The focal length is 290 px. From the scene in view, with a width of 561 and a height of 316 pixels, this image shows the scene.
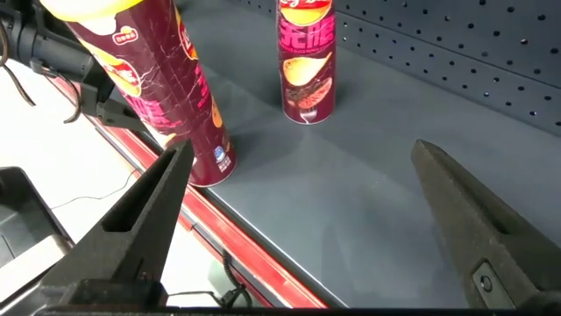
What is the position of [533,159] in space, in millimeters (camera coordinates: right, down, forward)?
(273, -1, 306)

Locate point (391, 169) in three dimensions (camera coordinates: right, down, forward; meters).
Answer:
(0.121, 0.011, 0.309)

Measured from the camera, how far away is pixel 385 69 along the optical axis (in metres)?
0.396

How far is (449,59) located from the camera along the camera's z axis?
341mm

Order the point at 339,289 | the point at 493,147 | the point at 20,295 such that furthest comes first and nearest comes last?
the point at 20,295, the point at 493,147, the point at 339,289

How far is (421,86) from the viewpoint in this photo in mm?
375

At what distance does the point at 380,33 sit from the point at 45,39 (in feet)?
1.290

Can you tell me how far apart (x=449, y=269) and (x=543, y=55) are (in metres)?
0.229

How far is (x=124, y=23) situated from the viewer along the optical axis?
15.0 cm

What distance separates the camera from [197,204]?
1.049 ft

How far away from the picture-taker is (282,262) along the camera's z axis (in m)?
0.269

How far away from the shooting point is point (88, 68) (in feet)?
1.024

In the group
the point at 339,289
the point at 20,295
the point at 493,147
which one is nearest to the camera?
the point at 339,289

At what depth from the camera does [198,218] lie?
1.058 ft

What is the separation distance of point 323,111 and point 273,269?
0.181 m

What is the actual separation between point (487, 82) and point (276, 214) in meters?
0.286

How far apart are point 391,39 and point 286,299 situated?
33.4 centimetres

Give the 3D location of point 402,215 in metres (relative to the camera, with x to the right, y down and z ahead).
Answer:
(0.121, 0.054, 0.279)

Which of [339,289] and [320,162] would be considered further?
[320,162]

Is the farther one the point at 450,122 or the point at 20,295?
the point at 20,295

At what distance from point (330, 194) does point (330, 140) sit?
2.77 inches

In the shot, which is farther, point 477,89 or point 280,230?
point 477,89

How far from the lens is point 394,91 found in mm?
372
